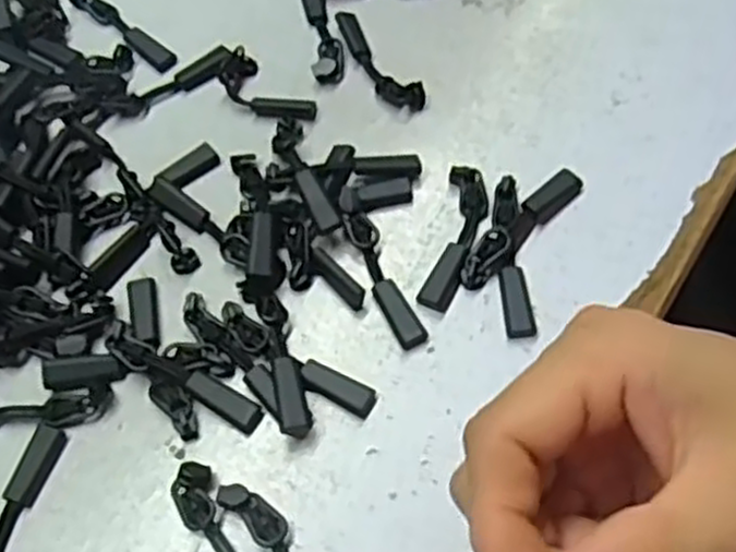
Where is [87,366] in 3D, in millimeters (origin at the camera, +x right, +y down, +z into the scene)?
(-88, 28, 257)

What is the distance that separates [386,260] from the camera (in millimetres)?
278

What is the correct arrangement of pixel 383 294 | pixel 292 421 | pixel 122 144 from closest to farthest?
1. pixel 292 421
2. pixel 383 294
3. pixel 122 144

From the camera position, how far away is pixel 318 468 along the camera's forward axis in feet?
0.80

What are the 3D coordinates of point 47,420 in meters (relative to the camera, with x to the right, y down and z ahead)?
(-0.098, 0.044, 0.251)

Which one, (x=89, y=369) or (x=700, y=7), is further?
(x=700, y=7)

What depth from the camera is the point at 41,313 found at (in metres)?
0.27

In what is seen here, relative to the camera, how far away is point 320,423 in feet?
0.82

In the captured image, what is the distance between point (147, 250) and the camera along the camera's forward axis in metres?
0.28

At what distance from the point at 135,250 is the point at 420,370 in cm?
10.5

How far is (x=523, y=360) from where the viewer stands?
10.19 inches

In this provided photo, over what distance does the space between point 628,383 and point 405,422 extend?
0.271ft

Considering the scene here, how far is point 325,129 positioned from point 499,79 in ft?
0.23

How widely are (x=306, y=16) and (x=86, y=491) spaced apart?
19.9 cm

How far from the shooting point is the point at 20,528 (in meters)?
0.24

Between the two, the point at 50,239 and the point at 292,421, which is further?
the point at 50,239

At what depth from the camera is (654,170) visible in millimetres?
291

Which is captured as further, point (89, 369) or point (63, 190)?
point (63, 190)

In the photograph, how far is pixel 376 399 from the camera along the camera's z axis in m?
0.25

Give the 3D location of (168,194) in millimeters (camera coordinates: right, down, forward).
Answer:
(-70, -29, 289)

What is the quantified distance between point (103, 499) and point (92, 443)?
0.02 meters

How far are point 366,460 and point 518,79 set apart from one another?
0.16 m

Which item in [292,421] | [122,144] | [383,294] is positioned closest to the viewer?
[292,421]
